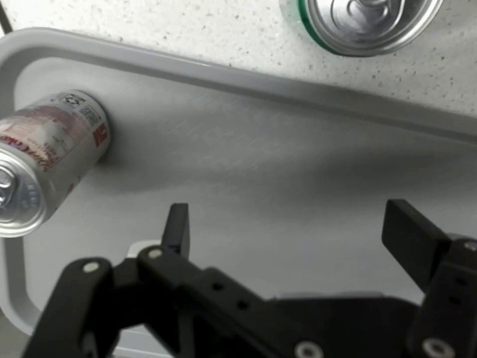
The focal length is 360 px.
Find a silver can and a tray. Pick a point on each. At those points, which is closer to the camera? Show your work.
Silver can: at (13, 170), depth ≈ 18.0 cm
Tray: at (284, 154), depth ≈ 28.2 cm
Depths: 18.0 < 28.2
Closer: silver can
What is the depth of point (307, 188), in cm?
29.5
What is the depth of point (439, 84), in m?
0.26
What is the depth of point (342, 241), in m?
0.32
